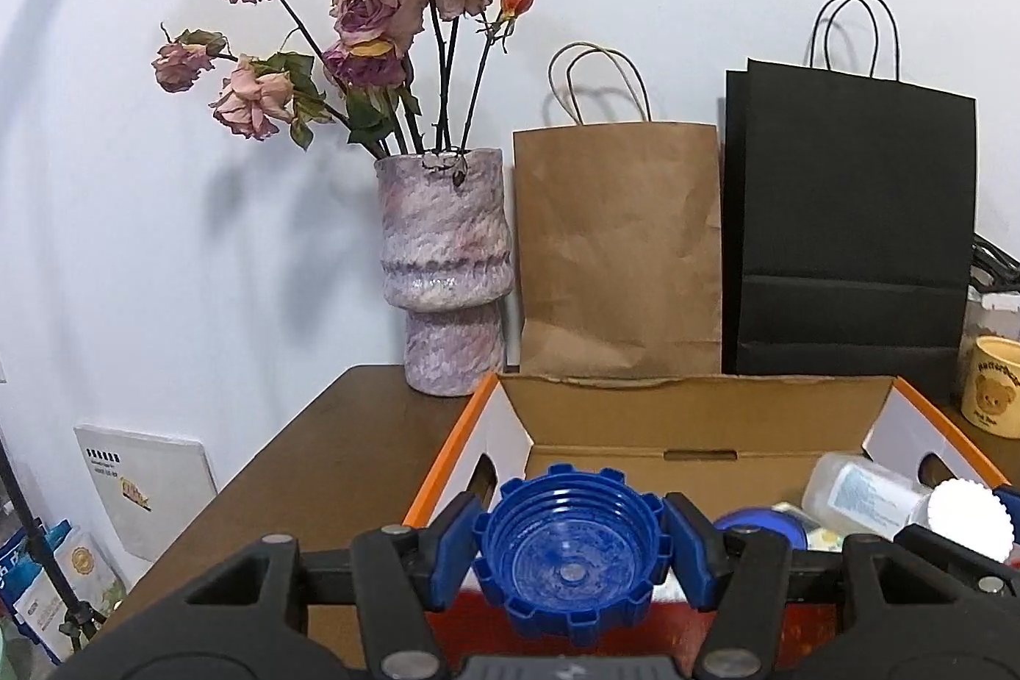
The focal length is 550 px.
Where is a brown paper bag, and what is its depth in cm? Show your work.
Location: (619, 203)
Edges: (516, 211), (718, 207)
Apparent size = √((718 - 516)² + (211 - 207)²) = 202 px
Real size ≈ 20.6 cm
Distance from the camera = focal length × real size / apparent size = 550 × 20.6 / 202 = 56.1 cm
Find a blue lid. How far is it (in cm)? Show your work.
Location: (574, 548)
Edges: (477, 543), (668, 565)
Apparent size = √((668 - 477)² + (565 - 543)²) = 192 px
Real size ≈ 4.8 cm
Distance from the camera = focal length × real size / apparent size = 550 × 4.8 / 192 = 13.8 cm
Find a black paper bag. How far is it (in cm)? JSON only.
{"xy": [852, 176], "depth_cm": 44.0}
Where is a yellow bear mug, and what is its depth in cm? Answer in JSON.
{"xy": [1010, 375], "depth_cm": 40.8}
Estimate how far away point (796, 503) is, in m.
0.364
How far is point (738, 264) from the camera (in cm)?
49.4
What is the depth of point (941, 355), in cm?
48.2
